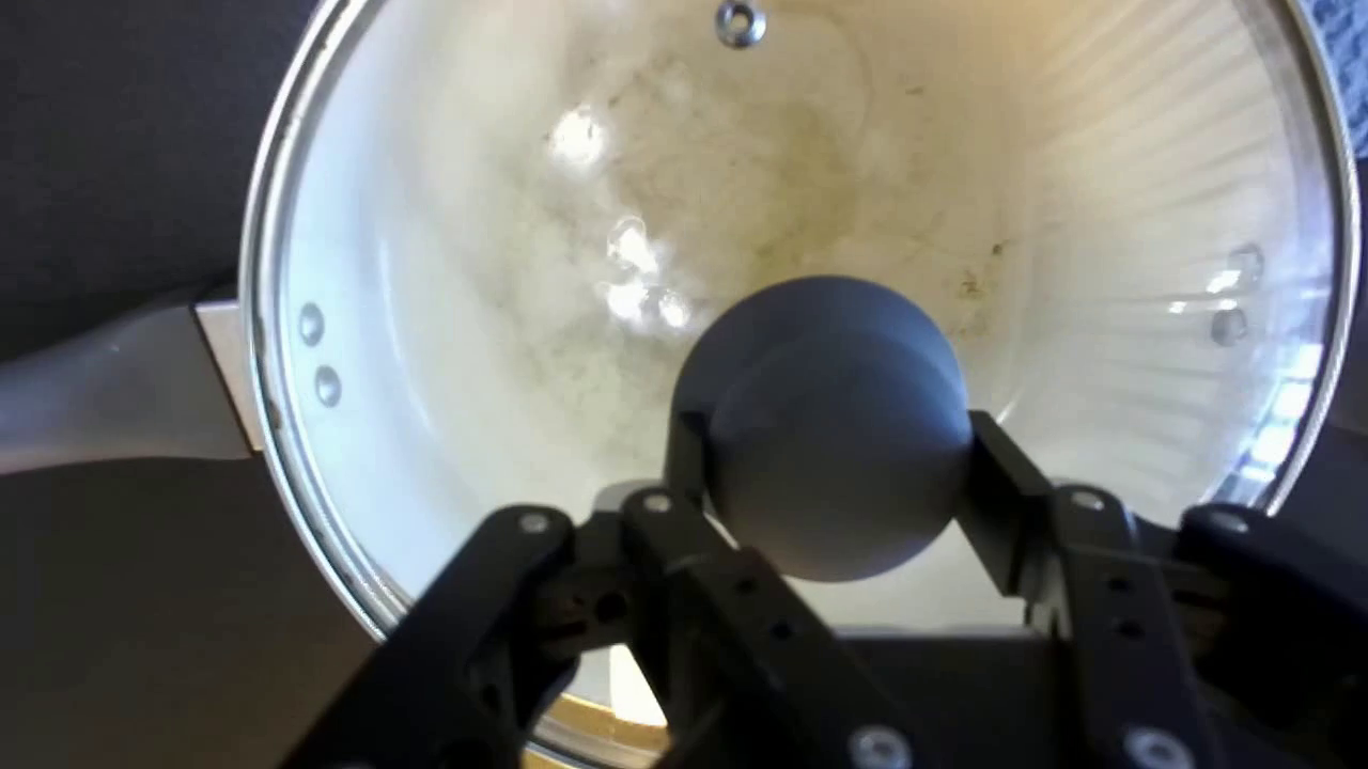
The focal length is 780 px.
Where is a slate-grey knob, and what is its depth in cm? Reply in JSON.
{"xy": [839, 455], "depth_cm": 14.8}
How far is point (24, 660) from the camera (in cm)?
32.4
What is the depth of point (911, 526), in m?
0.150
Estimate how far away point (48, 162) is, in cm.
23.8
